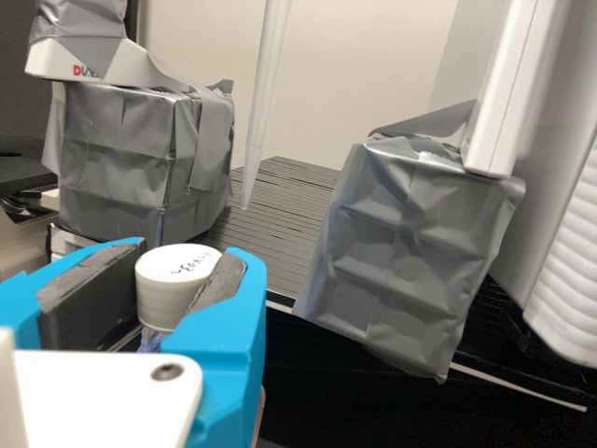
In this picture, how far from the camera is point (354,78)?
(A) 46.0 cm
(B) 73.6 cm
(B)

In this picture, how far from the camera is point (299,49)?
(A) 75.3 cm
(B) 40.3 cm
(A)

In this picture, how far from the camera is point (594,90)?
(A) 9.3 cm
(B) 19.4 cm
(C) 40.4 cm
(B)

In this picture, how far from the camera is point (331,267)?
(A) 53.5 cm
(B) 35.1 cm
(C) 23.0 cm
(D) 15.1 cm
(C)

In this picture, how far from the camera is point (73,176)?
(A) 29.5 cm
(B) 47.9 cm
(A)

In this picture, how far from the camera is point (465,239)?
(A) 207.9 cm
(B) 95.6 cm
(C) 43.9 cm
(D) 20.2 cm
(D)

